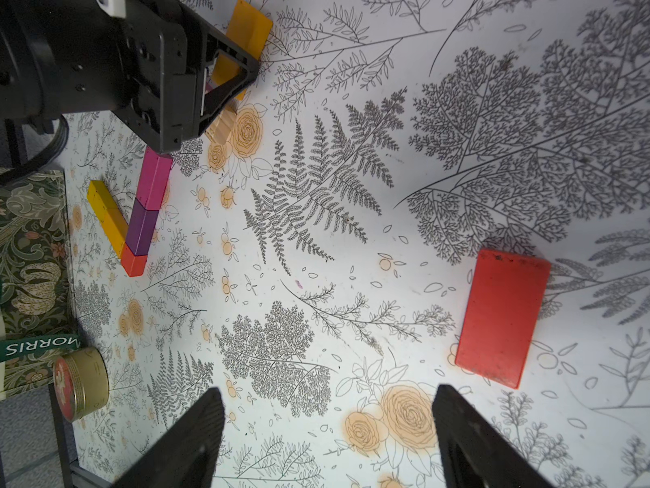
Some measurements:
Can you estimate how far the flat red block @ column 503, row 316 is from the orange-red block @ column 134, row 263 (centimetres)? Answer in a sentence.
The distance of the orange-red block @ column 134, row 263 from the flat red block @ column 503, row 316 is about 37.7cm.

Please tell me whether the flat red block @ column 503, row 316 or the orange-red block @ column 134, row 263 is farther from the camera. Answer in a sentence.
Depth comparison of the flat red block @ column 503, row 316 and the orange-red block @ column 134, row 263: the farther is the orange-red block.

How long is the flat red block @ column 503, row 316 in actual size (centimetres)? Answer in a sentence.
The longest measurement of the flat red block @ column 503, row 316 is around 6.1cm.

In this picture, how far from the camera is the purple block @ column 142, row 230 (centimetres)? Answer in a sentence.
Relative to the camera, the purple block @ column 142, row 230 sits at a depth of 31.7cm.

